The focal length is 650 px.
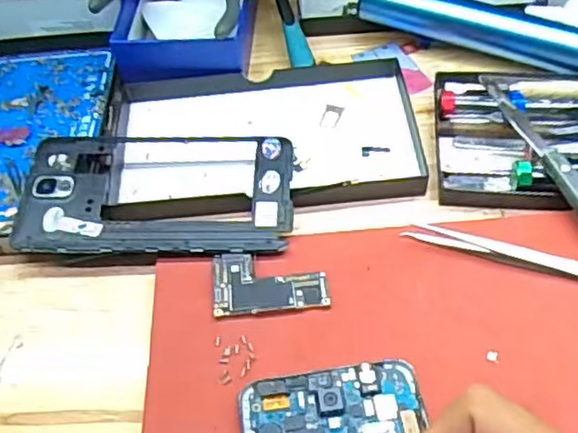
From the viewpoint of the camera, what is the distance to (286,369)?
299mm

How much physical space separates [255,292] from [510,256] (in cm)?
12.9

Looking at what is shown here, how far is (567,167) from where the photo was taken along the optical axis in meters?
0.336

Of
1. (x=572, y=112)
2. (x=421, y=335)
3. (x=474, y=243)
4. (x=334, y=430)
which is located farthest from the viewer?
(x=572, y=112)

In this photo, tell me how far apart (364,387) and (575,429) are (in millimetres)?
89

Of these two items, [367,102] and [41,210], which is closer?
[41,210]

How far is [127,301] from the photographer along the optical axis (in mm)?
329

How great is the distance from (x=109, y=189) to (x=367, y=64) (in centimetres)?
18.1

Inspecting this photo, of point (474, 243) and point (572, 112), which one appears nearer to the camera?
point (474, 243)

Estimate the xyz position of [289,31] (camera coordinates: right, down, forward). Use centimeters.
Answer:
(0.0, -12.5, 43.9)

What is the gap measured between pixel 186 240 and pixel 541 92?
227mm

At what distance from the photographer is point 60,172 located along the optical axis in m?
0.359

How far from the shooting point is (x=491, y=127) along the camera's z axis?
0.387 meters

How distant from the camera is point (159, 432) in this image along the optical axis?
28.5 centimetres

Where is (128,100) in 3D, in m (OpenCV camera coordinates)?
(-0.103, -0.075, 0.419)

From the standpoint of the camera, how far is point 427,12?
1.399 ft

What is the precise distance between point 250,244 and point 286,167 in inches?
2.05

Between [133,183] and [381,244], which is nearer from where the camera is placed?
[381,244]

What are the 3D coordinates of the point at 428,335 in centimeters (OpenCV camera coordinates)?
(6.5, 5.5, 30.3)

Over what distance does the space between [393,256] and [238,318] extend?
0.084m

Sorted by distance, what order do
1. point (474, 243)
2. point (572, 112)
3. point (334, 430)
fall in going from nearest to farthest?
point (334, 430) → point (474, 243) → point (572, 112)

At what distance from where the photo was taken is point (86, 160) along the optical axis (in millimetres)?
368

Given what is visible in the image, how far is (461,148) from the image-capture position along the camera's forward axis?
382 millimetres
